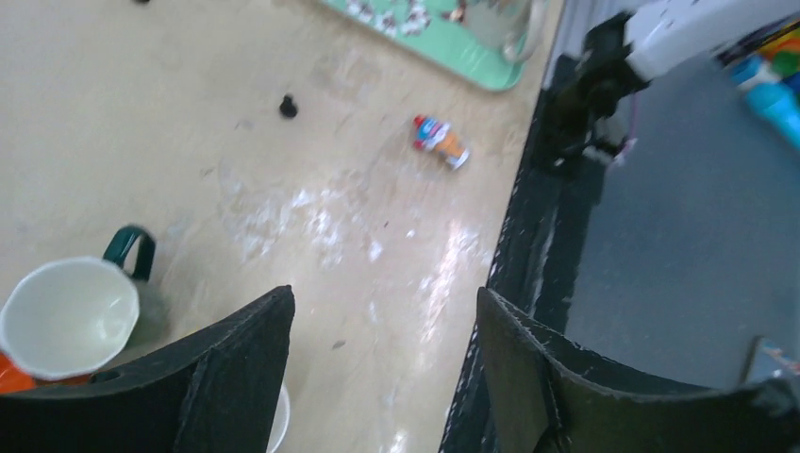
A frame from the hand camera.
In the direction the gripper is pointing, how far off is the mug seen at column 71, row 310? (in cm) Around 7.1 cm to go.
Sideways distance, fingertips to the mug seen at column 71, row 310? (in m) Roughly 0.236 m left.
